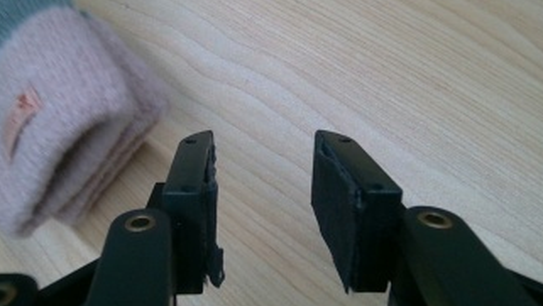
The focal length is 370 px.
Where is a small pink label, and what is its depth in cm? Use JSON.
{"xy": [27, 105], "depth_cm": 13.6}
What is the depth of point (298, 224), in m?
0.168
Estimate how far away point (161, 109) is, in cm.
17.4
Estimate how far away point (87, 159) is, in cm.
14.9
